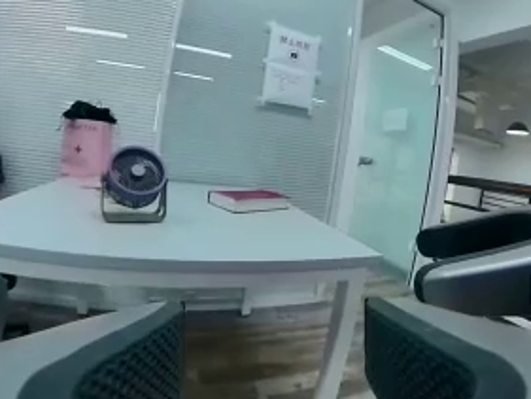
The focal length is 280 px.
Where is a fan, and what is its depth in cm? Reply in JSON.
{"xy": [137, 180], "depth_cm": 69.9}
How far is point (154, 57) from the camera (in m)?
1.382
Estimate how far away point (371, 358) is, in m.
0.084
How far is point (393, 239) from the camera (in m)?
2.552
